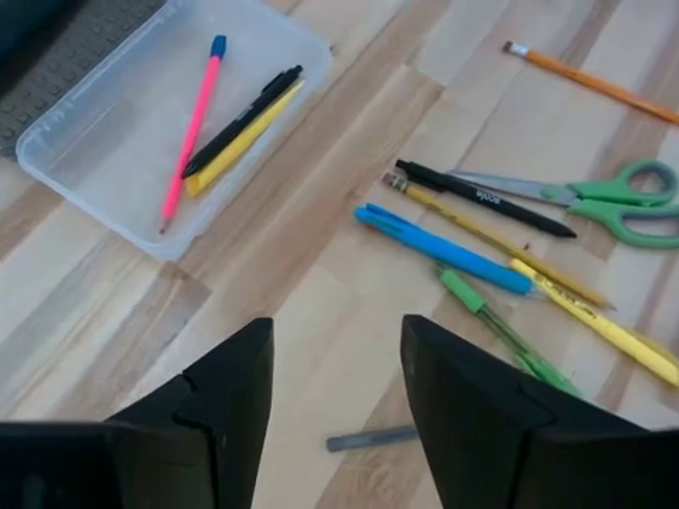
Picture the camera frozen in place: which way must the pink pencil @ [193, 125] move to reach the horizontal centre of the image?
right
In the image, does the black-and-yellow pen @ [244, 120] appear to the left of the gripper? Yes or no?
yes
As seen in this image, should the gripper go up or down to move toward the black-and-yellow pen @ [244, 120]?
up
